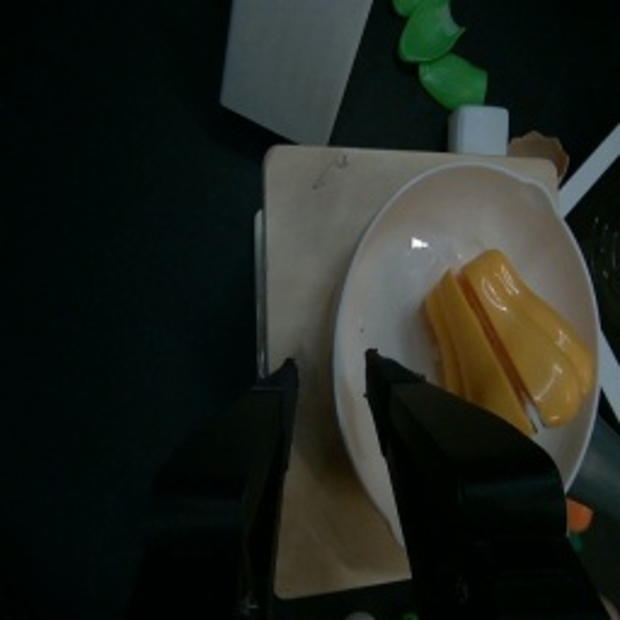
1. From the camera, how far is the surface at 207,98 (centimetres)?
roughly 26.3 centimetres
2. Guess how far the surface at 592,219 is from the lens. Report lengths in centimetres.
roughly 25.4 centimetres
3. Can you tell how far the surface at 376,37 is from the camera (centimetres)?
roughly 27.9 centimetres
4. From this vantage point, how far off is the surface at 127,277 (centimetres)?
roughly 25.5 centimetres
